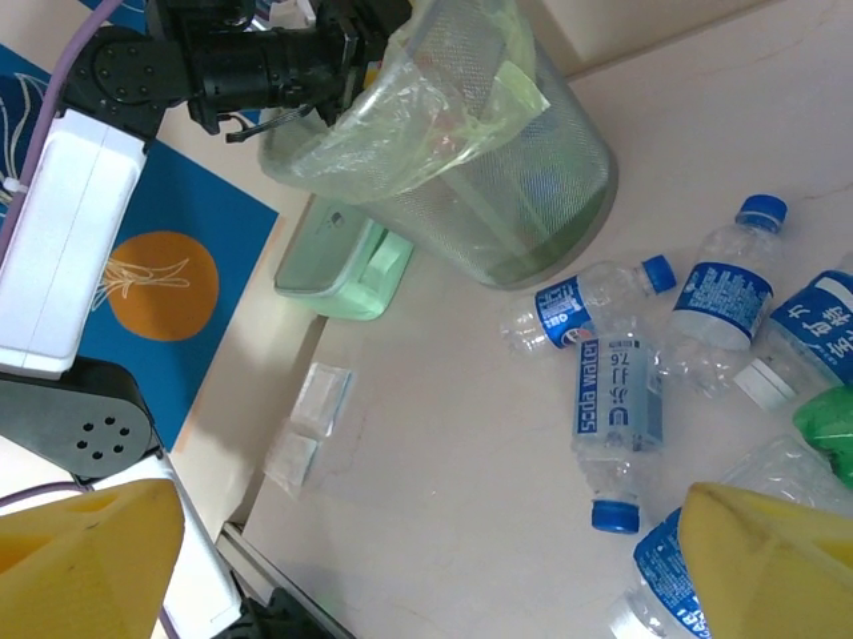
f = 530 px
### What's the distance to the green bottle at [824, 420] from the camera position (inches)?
11.6

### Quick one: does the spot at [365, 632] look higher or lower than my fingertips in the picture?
lower

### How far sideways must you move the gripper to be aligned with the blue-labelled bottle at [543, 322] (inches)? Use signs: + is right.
3.9

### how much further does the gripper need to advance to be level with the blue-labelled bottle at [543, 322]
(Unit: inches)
13.5

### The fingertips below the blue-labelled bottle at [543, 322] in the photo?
yes

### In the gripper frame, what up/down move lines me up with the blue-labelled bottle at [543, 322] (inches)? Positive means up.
-5.4

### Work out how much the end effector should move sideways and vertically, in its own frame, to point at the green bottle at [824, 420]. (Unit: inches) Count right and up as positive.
(8.8, -4.4)

